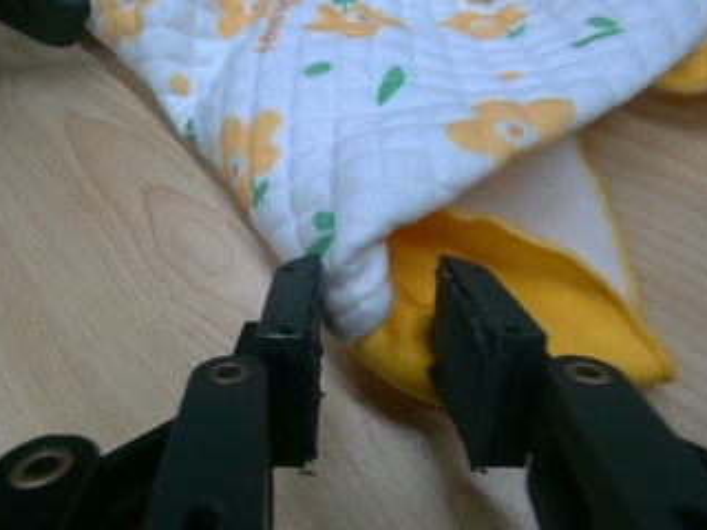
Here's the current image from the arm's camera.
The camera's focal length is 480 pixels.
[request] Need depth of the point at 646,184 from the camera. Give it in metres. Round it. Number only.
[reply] 0.14
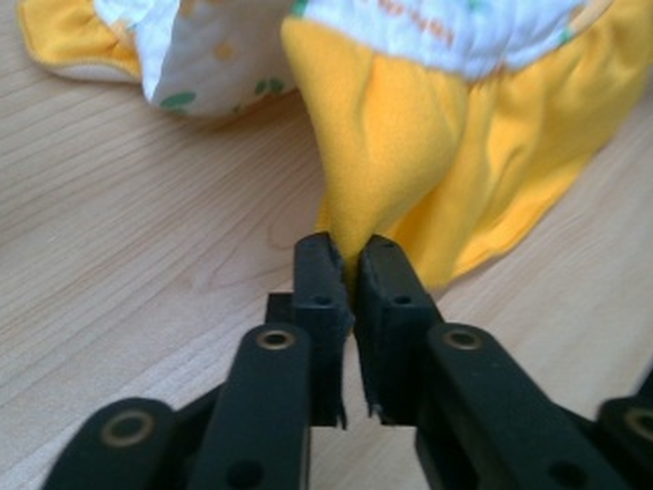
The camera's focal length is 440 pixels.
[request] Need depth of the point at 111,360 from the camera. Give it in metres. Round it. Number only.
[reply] 0.14
